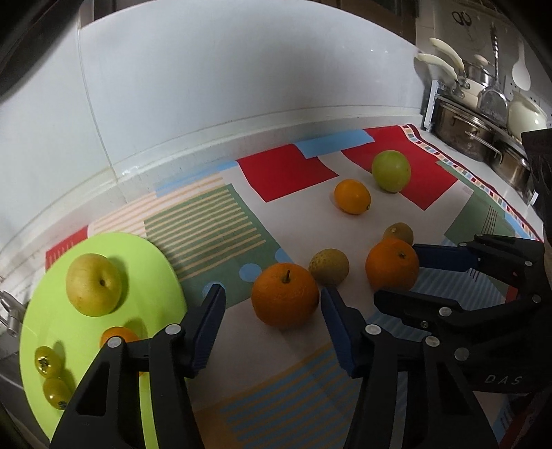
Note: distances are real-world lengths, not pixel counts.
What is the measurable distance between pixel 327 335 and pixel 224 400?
0.248 ft

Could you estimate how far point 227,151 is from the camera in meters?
0.247

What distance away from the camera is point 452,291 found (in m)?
0.130

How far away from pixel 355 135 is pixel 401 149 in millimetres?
89

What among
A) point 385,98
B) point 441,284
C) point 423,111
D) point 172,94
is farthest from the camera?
point 423,111

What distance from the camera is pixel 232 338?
122 mm

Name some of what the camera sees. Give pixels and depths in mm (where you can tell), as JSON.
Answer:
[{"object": "desk", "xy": [483, 180]}, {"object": "green plate", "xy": [152, 263], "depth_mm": 144}]

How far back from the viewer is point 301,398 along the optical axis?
0.094 m

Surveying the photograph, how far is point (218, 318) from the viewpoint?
102mm

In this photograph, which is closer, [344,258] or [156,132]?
[344,258]

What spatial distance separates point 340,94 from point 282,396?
15.63 inches

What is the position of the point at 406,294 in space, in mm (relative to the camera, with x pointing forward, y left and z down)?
(97, -73, 33)

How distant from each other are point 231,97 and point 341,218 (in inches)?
7.61

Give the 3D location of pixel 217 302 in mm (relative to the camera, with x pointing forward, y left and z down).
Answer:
(103, 29, 35)

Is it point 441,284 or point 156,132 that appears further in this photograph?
point 156,132

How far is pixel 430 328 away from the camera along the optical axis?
7.7 cm

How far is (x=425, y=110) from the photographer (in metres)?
0.425

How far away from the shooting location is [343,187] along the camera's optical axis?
18.8 centimetres
